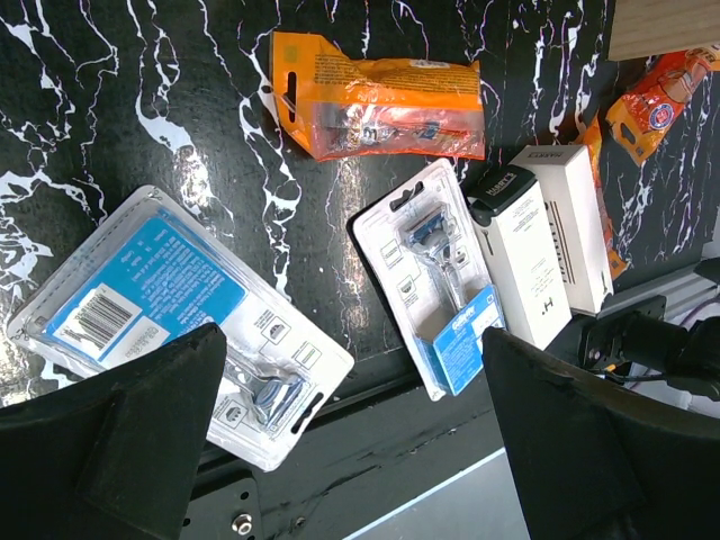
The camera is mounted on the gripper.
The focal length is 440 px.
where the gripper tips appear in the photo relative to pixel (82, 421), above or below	above
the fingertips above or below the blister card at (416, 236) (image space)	below
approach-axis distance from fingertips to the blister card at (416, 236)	16 centimeters
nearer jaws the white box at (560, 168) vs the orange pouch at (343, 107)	the orange pouch
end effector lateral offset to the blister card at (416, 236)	4 centimeters to the right
